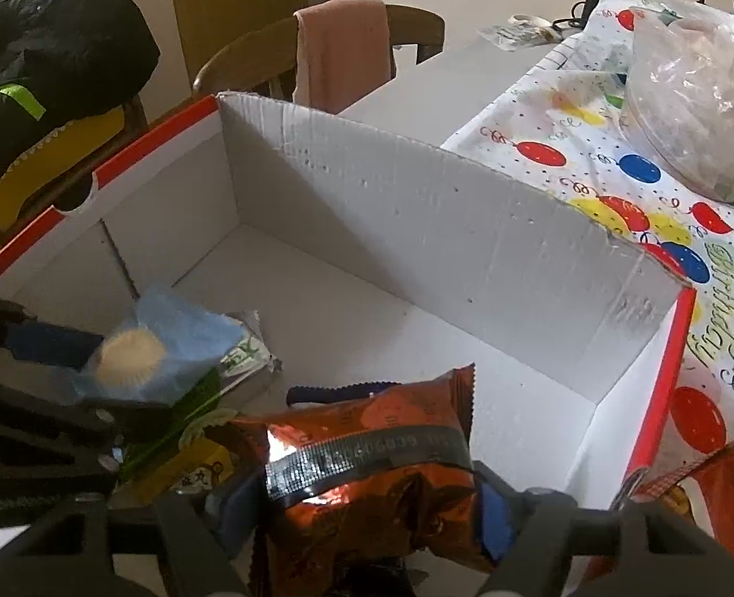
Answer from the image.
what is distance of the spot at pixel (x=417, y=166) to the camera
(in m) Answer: 0.208 metres
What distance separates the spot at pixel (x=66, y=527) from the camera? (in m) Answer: 0.066 metres
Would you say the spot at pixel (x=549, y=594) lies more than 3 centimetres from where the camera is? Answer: Yes
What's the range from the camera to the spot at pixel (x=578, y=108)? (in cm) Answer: 45.1 centimetres
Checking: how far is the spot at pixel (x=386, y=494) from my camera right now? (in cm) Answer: 10.1 centimetres
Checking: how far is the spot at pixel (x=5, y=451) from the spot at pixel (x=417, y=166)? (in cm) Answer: 19.2 centimetres
